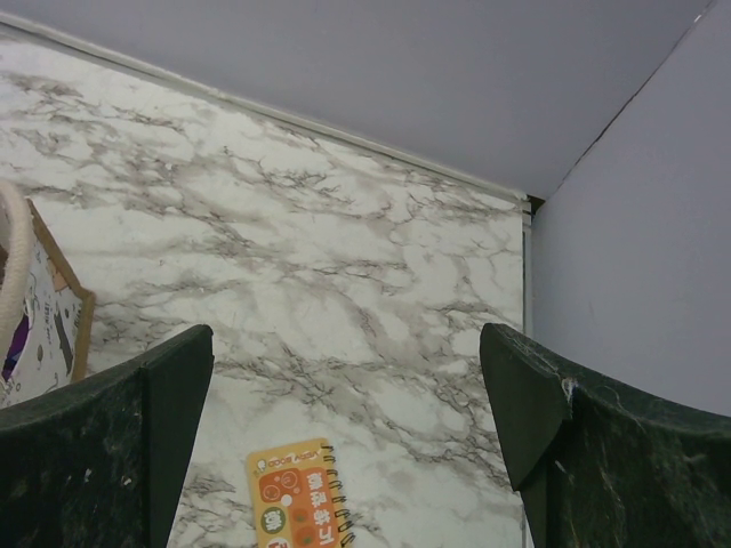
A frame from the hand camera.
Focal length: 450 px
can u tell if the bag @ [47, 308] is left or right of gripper Hmm, left.
